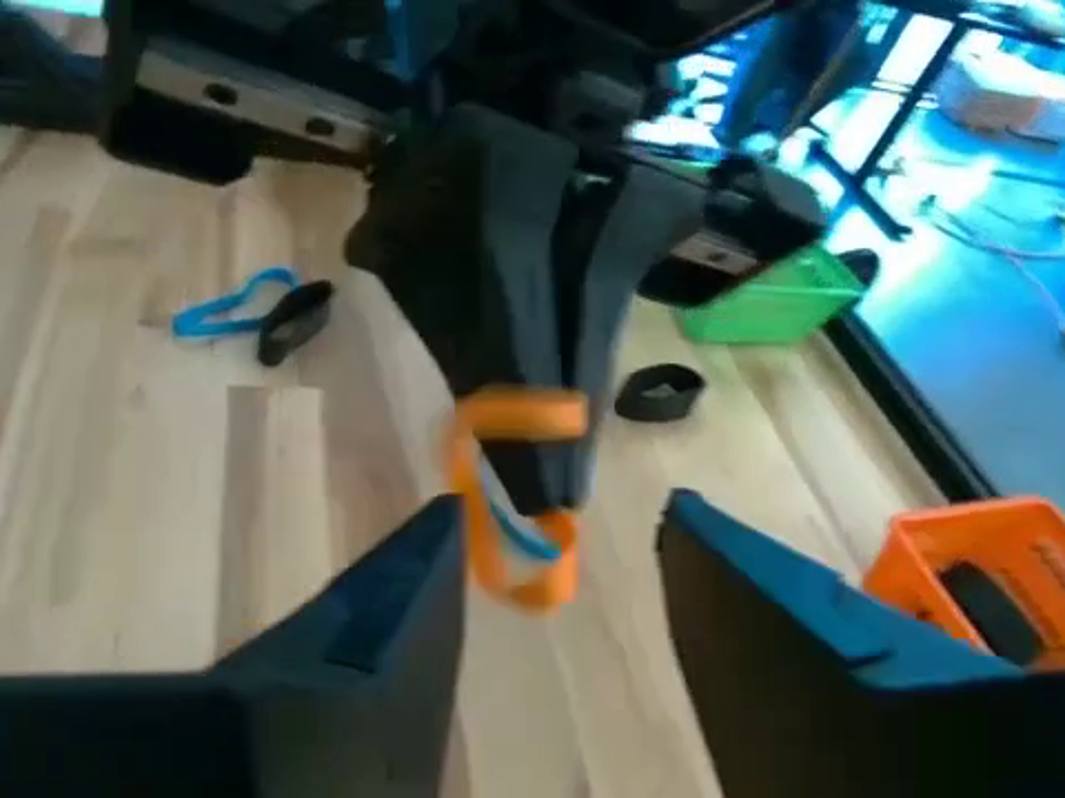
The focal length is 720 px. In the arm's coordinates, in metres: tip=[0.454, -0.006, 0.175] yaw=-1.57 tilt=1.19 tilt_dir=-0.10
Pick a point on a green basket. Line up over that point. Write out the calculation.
Green basket: at (773, 311)
Going straight down, the gripper lands: below the picture
Error right in the picture ≈ 0.201 m
Error up in the picture ≈ 0.310 m
Picture right, in the arm's axes = (cos(yaw), sin(yaw)) = (cos(-1.57), sin(-1.57)) = (0.001, -1.000)
Picture up, in the arm's axes = (-sin(yaw), cos(yaw)) = (1.000, 0.001)
Move = error right × picture right + error up × picture up = 0.201 × (0.001, -1.000) + 0.310 × (1.000, 0.001) = (0.310, -0.201) m
New position = tip + move = (0.454, -0.006) + (0.310, -0.201) = (0.764, -0.207) m
Distance to move = √(0.310² + (-0.201)²) = 0.369 m
Lined up already (within 0.02 m)? 0.369 ≥ 0.02, so no
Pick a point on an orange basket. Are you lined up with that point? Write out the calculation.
Orange basket: at (1010, 535)
Going straight down, the gripper lands: below the picture
Error right in the picture ≈ 0.290 m
Error up in the picture ≈ 0.152 m
Picture right, in the arm's axes = (cos(yaw), sin(yaw)) = (cos(-1.57), sin(-1.57)) = (0.001, -1.000)
Picture up, in the arm's axes = (-sin(yaw), cos(yaw)) = (1.000, 0.001)
Move = error right × picture right + error up × picture up = 0.290 × (0.001, -1.000) + 0.152 × (1.000, 0.001) = (0.152, -0.290) m
New position = tip + move = (0.454, -0.006) + (0.152, -0.290) = (0.606, -0.296) m
Distance to move = √(0.152² + (-0.290)²) = 0.327 m
Lined up (within 0.02 m)? 0.327 ≥ 0.02, so no
